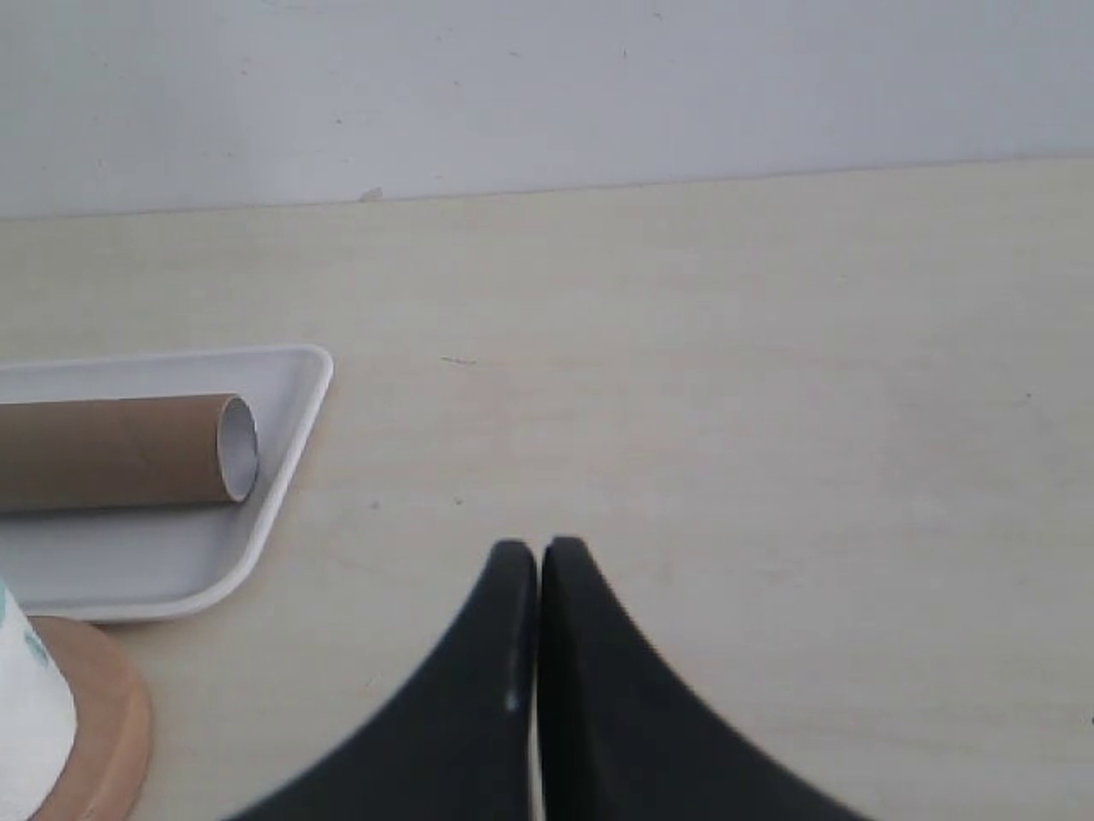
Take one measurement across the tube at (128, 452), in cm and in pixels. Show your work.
True size ≈ 5.0 cm
Endpoints: (126, 399), (131, 509)
Size in the image = √((131 − 126)² + (509 − 399)²) = 110 px
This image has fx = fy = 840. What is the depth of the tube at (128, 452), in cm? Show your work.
Depth = focal length × true size / size in the image = 840 × 5.0 / 110 = 38.2 cm
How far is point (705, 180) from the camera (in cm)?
65.5
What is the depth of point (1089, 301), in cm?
46.3
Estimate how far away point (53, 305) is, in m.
0.605
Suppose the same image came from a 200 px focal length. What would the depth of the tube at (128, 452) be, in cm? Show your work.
Depth = focal length × true size / size in the image = 200 × 5.0 / 110 = 9.1 cm
